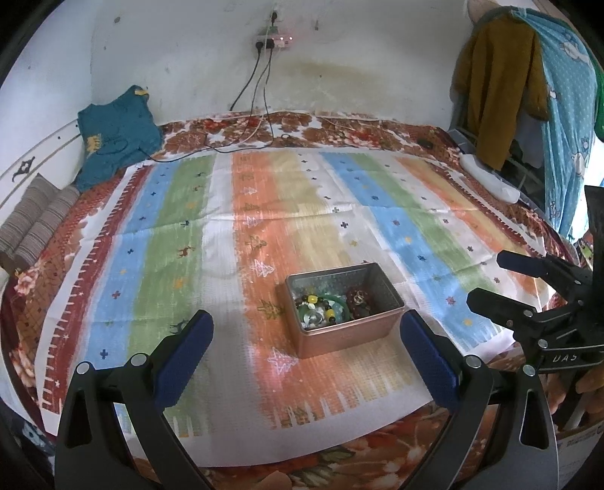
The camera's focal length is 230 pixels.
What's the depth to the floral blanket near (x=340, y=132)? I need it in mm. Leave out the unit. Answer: 970
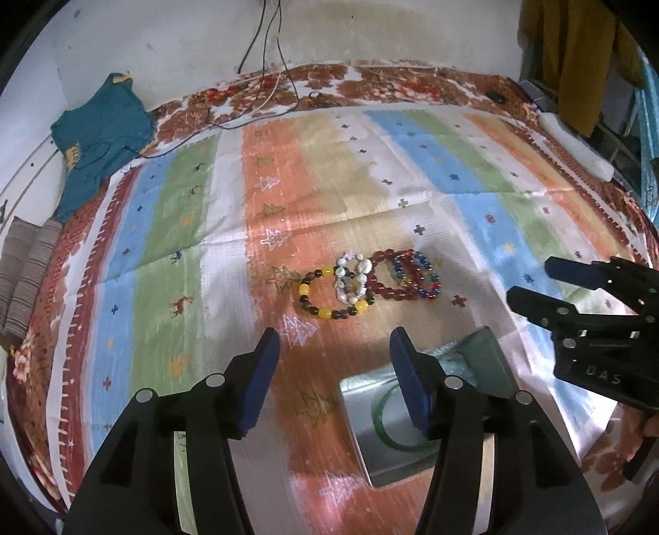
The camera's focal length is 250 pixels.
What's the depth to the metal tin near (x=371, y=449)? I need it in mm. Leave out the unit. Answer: 185
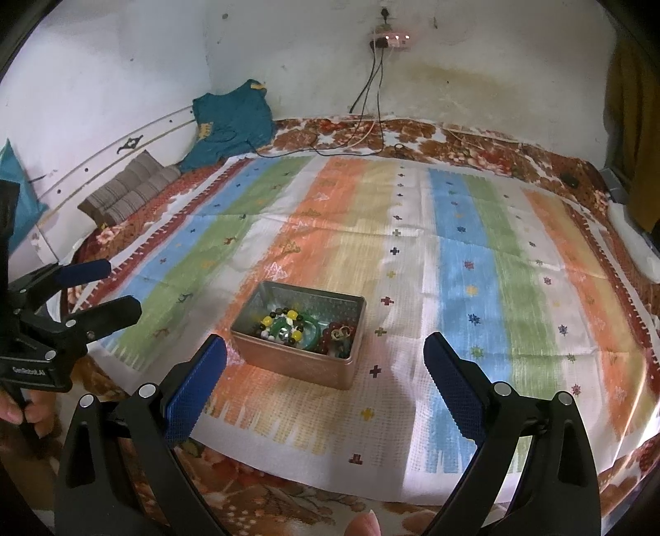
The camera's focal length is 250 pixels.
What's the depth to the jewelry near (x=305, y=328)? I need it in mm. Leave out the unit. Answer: 332
